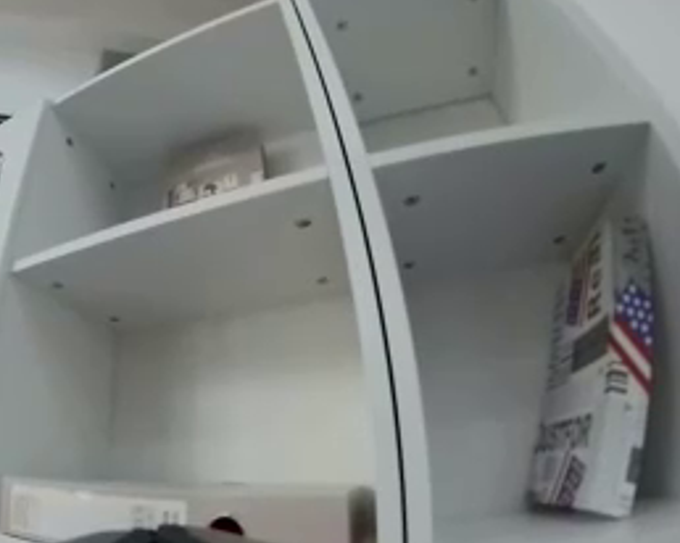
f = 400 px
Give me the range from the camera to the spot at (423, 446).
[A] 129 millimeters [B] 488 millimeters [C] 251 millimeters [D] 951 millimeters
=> C
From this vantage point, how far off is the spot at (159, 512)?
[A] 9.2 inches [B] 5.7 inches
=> A
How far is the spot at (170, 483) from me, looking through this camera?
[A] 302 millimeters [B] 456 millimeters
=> B
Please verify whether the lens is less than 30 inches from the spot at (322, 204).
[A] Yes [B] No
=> A
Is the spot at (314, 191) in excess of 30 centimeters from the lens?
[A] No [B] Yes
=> B
